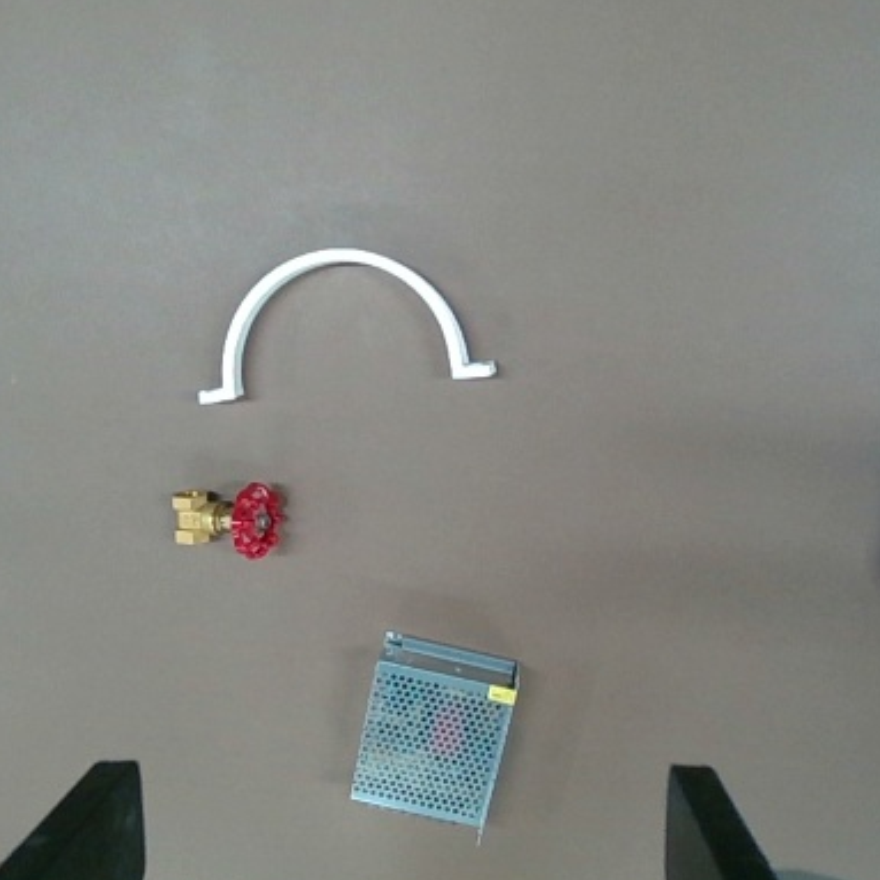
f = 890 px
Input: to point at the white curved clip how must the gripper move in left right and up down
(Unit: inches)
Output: Shift 0.5 inches right and 3.7 inches up.
